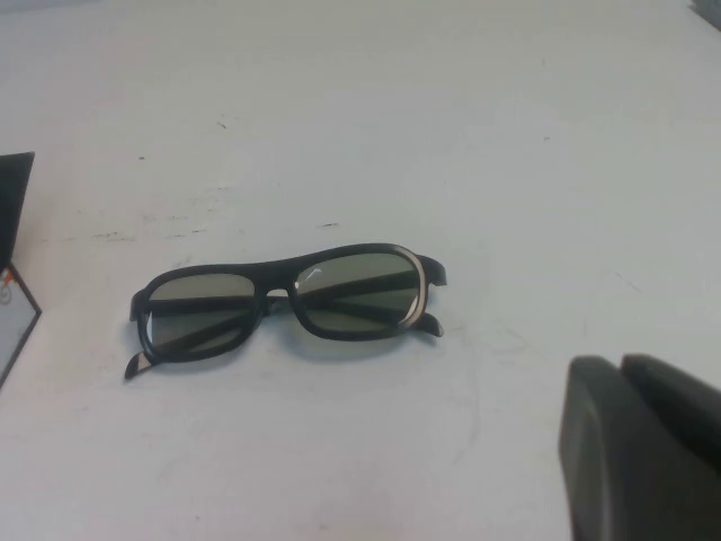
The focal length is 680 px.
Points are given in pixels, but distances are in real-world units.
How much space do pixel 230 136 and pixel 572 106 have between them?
0.22m

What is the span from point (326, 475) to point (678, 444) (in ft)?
0.65

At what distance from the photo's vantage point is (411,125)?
0.44 meters

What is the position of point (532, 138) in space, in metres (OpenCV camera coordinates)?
(0.103, -0.087, 0.407)

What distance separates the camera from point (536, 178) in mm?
377

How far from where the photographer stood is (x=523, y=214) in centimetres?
35.6

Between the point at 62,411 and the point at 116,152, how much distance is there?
0.21 metres

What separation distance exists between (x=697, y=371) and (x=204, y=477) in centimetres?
20.2

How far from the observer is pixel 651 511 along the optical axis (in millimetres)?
69

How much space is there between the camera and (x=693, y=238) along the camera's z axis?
332 mm

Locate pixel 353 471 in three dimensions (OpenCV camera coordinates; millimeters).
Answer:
(-2, 73, 266)

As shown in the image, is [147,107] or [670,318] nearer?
[670,318]

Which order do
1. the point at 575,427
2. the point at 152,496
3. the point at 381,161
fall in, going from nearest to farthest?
the point at 575,427, the point at 152,496, the point at 381,161

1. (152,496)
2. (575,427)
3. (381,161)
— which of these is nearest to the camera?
(575,427)

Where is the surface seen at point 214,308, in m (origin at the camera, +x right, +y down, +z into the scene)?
(-0.067, 0.011, 0.319)

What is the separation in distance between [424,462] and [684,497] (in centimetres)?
19.4

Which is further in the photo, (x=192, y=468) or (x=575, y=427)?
(x=192, y=468)

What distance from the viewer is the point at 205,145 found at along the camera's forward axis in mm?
451

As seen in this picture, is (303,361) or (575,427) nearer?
(575,427)

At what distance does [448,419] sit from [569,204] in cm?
14.9

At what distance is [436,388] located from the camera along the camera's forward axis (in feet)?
0.93

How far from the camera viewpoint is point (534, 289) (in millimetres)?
316

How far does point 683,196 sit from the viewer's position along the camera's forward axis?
0.35m
